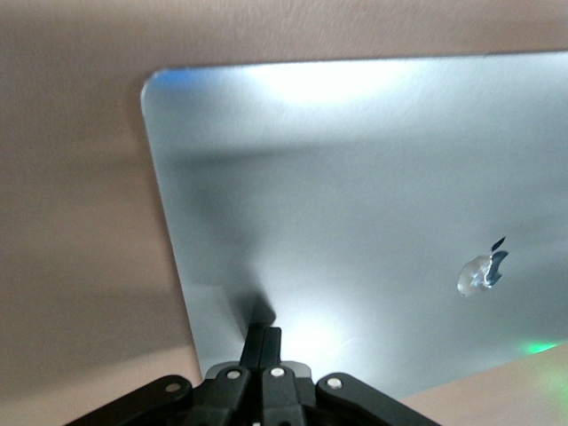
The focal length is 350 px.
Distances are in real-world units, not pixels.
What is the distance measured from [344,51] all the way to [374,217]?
71 mm

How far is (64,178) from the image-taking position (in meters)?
0.109

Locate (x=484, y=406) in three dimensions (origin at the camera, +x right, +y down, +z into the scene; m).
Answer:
(0.173, 0.166, 0.298)

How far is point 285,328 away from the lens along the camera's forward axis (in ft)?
0.563

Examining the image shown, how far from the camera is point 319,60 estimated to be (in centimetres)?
11.5

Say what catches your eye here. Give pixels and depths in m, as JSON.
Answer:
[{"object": "lid", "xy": [355, 195], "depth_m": 0.145}, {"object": "dark apple logo", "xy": [484, 271], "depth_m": 0.198}]

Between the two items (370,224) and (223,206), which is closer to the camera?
(223,206)

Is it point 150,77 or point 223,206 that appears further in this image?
point 223,206

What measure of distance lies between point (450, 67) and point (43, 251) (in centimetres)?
16.2

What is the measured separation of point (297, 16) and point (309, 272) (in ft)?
0.334

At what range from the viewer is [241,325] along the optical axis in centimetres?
16.2

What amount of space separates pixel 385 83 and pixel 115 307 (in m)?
0.136

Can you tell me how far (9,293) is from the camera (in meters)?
0.122

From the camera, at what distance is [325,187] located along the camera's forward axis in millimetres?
138

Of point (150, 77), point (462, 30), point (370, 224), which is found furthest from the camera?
point (370, 224)

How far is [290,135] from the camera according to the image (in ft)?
0.404

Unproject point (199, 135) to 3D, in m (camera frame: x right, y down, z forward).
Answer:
(-0.029, -0.027, 0.113)

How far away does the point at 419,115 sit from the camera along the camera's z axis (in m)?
0.136
